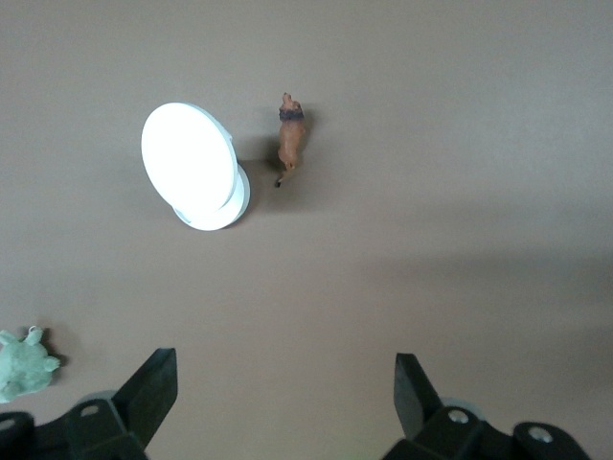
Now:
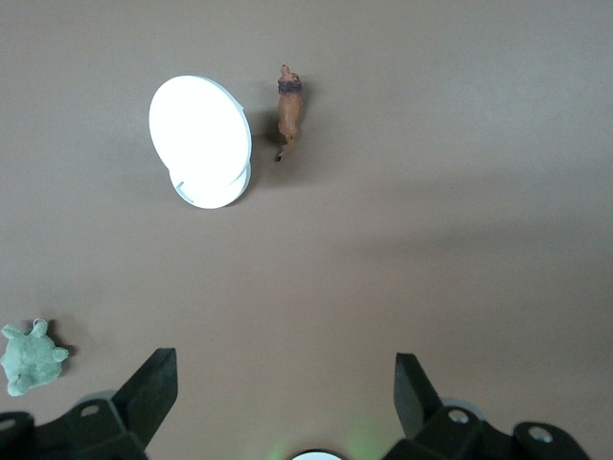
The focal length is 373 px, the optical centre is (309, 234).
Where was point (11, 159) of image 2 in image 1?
[20, 169]
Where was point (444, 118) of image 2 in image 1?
[450, 152]
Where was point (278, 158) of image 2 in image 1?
[277, 184]
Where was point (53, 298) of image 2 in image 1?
[49, 307]
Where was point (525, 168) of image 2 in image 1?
[533, 208]
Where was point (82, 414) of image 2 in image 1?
on the gripper
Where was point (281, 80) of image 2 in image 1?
[282, 108]
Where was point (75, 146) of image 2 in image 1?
[81, 160]
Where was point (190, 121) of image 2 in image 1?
[179, 147]
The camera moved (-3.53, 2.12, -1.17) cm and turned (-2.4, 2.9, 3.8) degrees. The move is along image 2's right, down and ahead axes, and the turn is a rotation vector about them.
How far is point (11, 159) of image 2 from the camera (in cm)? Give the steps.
Match in image 1: (20, 169)
Lens distortion: small
Corrected for the turn = (20, 169) rotated by (2.4, -2.9, -3.8) degrees = (-18, 171)
Parallax in x = -18 - 11 = -29 px
Pixels from centre = -18 - 309 = -327 px
Depth = (focal length × move right - pixels from centre × move ahead) / parallax = (373 × (-3.53) - (-327) × (-1.17)) / (-29) = (-1316.69 - 382.59) / (-29) = -1699.28 / (-29) = 58.6 cm
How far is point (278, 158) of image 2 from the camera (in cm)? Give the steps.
Match in image 1: (277, 184)
Lens distortion: small
Corrected for the turn = (277, 184) rotated by (2.4, -2.9, -3.8) degrees = (254, 171)
Parallax in x = 254 - 278 = -24 px
Pixels from centre = 254 - 309 = -55 px
Depth = (focal length × move right - pixels from centre × move ahead) / parallax = (373 × (-3.53) - (-55) × (-1.17)) / (-24) = (-1316.69 - 64.35) / (-24) = -1381.04 / (-24) = 57.5 cm
